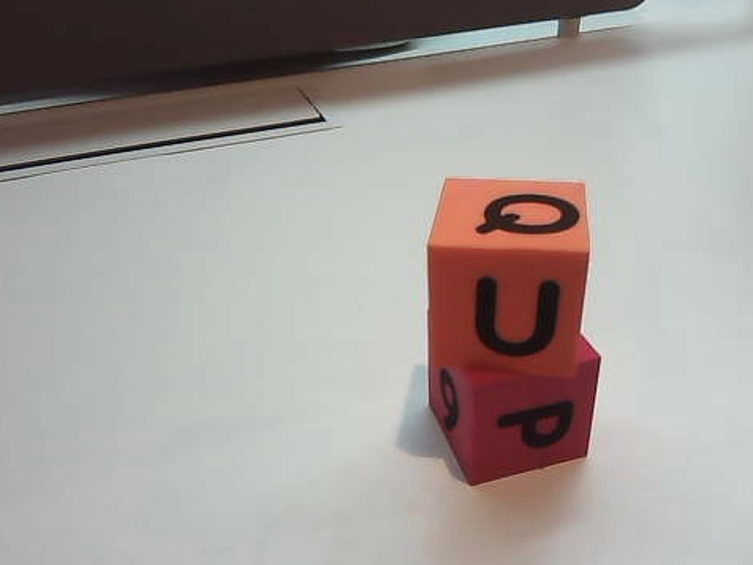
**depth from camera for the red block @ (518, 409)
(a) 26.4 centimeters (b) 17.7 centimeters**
(a) 26.4 centimeters

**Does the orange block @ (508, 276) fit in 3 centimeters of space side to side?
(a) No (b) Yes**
(a) No

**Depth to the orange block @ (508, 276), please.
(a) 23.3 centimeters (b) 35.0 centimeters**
(a) 23.3 centimeters

